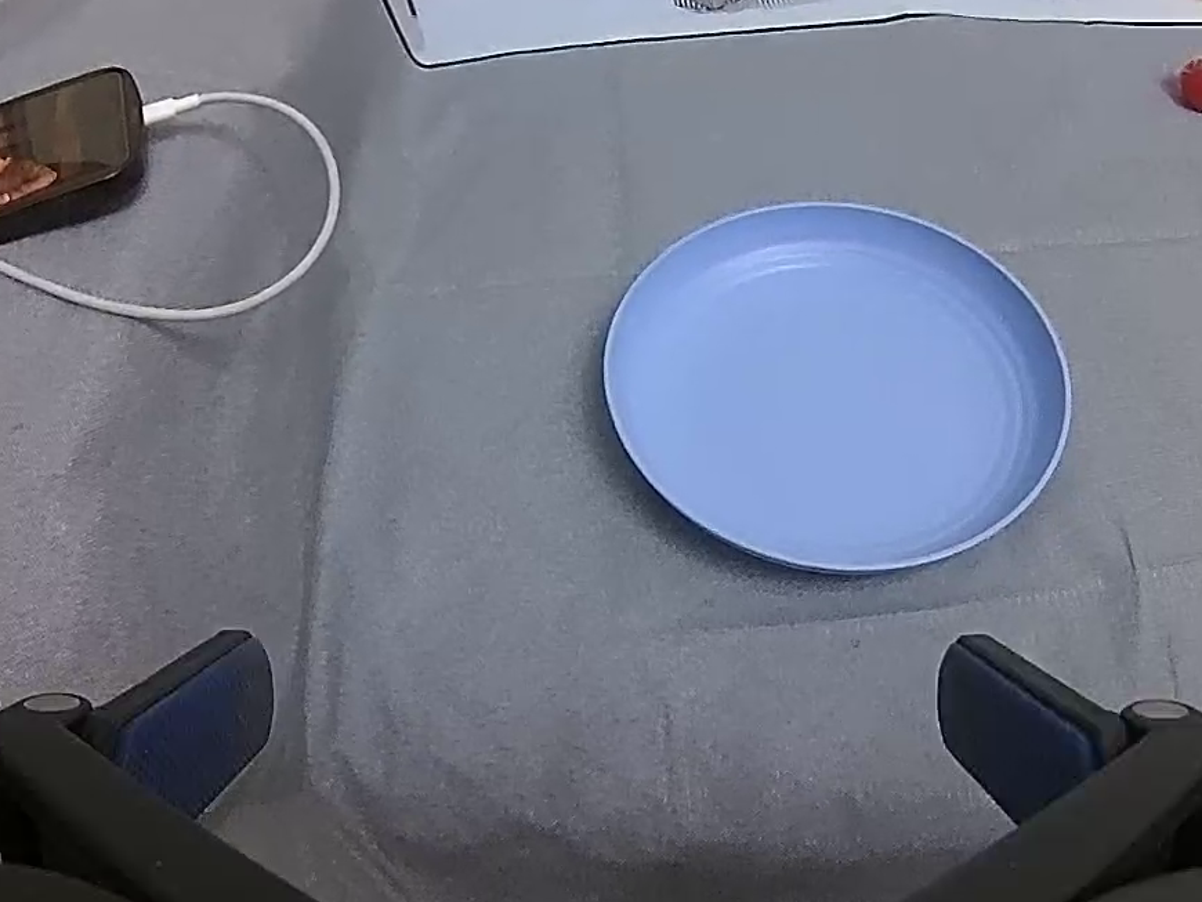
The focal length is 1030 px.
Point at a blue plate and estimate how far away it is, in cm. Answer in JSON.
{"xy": [837, 386], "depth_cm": 43.2}
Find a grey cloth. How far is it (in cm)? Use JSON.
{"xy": [546, 703], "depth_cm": 36.2}
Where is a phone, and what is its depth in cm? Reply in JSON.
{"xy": [39, 160], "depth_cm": 31.7}
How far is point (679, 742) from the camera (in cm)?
35.1
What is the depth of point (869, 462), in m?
0.409
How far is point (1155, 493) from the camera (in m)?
0.388
